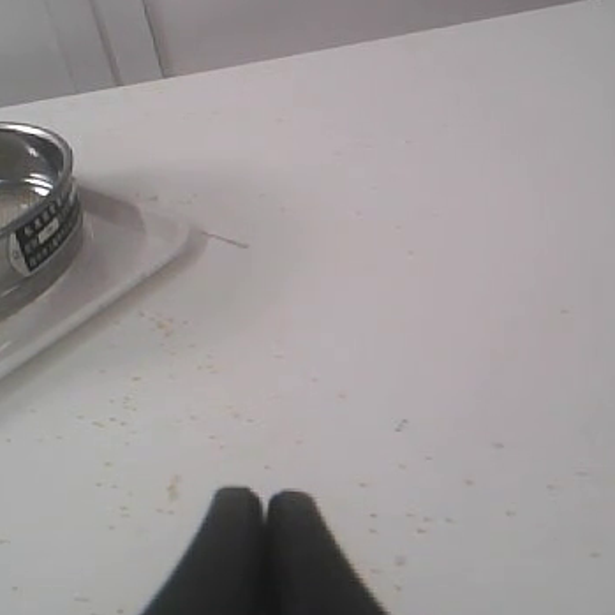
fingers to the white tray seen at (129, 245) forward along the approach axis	38.5 centimeters
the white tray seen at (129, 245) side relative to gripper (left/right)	Left
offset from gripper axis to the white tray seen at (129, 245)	Left by 7.2 centimeters, down by 5.8 centimeters
